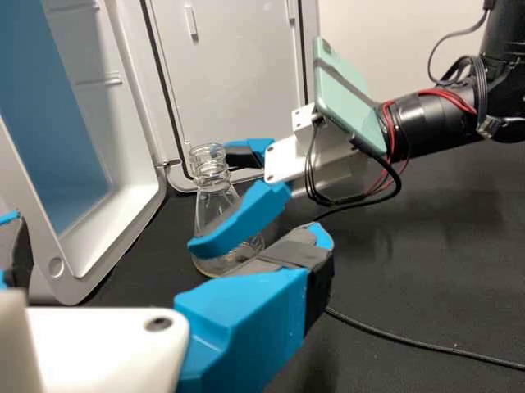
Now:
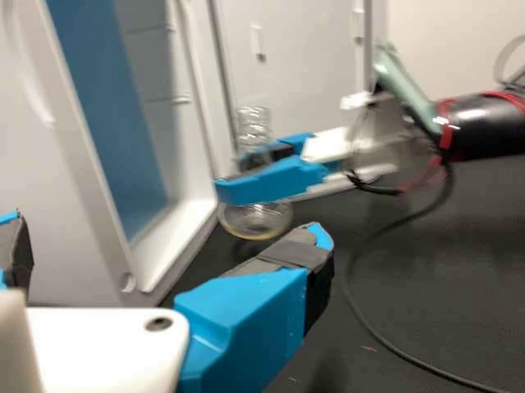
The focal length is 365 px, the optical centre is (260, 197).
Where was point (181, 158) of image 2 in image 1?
[119, 143]
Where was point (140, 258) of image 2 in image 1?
[75, 246]
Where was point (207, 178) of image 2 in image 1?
[149, 163]
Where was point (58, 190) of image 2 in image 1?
out of view
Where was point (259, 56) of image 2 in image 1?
[192, 35]
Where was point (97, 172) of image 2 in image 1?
[12, 154]
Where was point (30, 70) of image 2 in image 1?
out of view
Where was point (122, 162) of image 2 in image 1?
[53, 148]
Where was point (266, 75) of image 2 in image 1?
[201, 56]
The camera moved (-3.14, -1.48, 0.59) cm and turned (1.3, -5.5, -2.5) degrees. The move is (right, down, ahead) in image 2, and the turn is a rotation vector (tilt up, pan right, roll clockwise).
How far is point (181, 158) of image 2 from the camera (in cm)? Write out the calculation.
In image 1: (119, 143)
Lens distortion: small
With the camera's turn undone = (119, 143) rotated by (-1.3, 5.5, 2.5) degrees = (161, 148)
Parallax in x = 161 - 181 = -20 px
Pixels from centre = 161 - 260 = -99 px
Depth = (focal length · move right - pixels from centre · move ahead) / parallax = (365 · (-3.14) - (-99) · 0.59) / (-20) = (-1146.1 - (-58.41)) / (-20) = -1087.69 / (-20) = 54.4 cm
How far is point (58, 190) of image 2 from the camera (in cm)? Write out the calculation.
In image 1: out of view, so can't triangulate
Depth by eye ≈ 29.8 cm
